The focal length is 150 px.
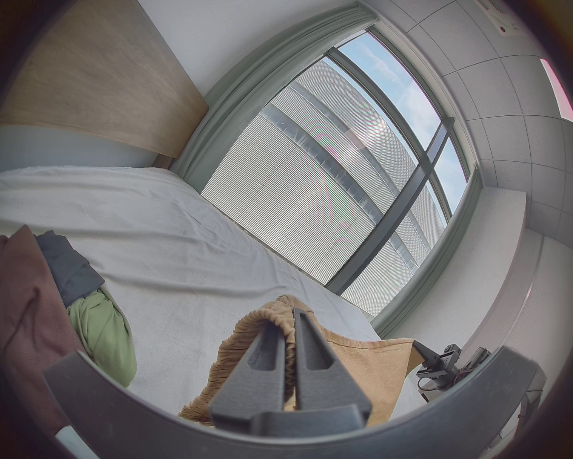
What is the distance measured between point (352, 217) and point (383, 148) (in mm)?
714

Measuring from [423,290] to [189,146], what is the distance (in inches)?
99.64

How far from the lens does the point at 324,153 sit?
42.76 inches

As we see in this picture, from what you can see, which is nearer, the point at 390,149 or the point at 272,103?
the point at 272,103

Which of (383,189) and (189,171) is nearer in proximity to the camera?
(189,171)

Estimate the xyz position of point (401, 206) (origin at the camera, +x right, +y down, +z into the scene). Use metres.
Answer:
(1.060, -0.219, 1.219)

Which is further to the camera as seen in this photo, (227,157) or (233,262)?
(227,157)

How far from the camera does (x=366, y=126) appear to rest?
1.084m

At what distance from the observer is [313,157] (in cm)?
108.1

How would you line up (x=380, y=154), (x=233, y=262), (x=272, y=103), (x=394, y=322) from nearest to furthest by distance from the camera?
1. (x=233, y=262)
2. (x=272, y=103)
3. (x=380, y=154)
4. (x=394, y=322)

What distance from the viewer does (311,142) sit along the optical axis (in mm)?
1051

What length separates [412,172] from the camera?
127.2 cm

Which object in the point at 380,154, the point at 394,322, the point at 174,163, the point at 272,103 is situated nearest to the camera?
the point at 174,163

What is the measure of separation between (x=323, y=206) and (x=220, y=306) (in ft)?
3.355

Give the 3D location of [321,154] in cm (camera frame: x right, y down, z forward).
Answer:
(26.4, -57.2, 108.5)

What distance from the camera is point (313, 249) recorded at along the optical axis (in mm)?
1256

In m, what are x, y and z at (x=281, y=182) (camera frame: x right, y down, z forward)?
(-0.032, -0.341, 1.082)

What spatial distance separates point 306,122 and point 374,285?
1.585 metres

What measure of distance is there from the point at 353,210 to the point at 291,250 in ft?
2.038

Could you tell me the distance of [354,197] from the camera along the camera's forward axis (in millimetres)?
1218

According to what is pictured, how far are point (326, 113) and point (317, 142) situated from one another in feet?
0.909

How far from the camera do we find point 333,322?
2.330 ft

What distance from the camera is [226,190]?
1019mm
